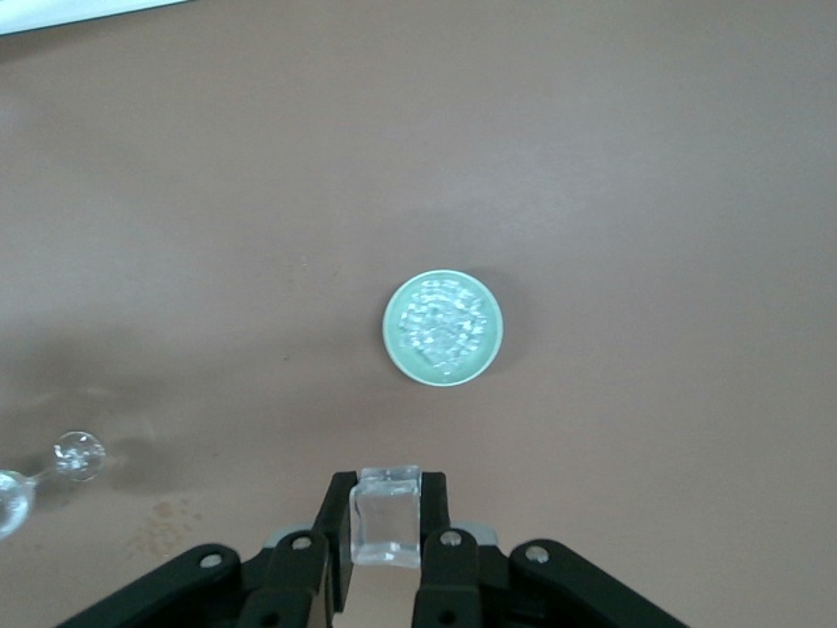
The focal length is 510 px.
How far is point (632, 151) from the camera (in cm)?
59.1
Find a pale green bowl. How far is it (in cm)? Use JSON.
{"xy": [392, 334], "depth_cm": 60.0}
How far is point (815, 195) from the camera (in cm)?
58.4
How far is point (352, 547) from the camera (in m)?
0.144
